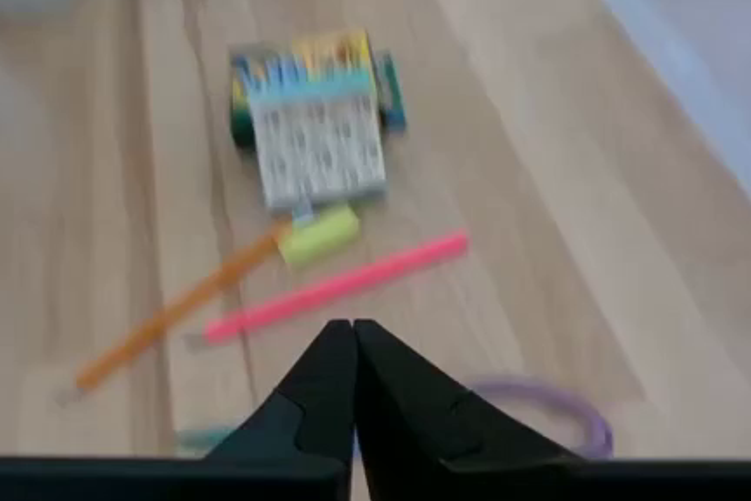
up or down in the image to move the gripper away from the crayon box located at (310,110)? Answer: Down
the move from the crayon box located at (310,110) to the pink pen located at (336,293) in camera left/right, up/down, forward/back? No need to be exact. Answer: 1 cm right, 11 cm down, 2 cm back
